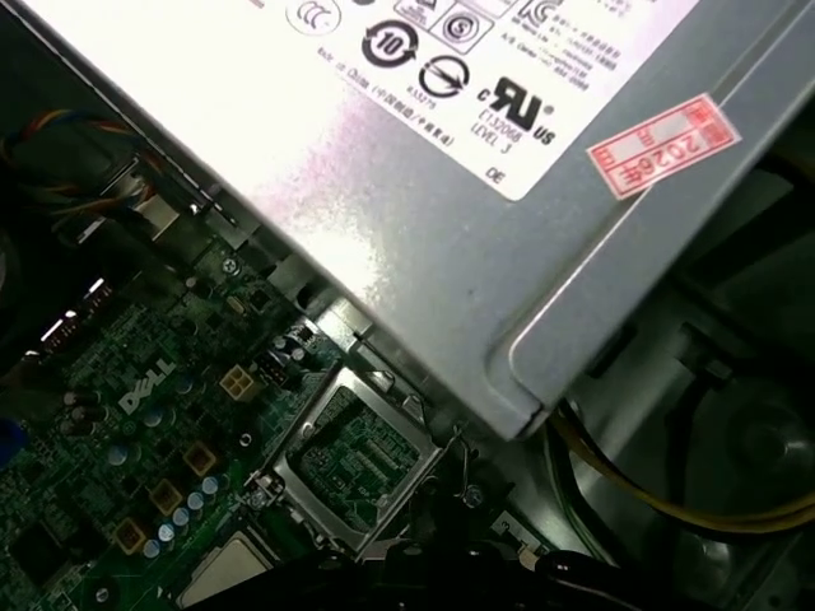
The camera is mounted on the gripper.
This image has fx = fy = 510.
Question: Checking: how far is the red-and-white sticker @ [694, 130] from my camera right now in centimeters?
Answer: about 5 cm

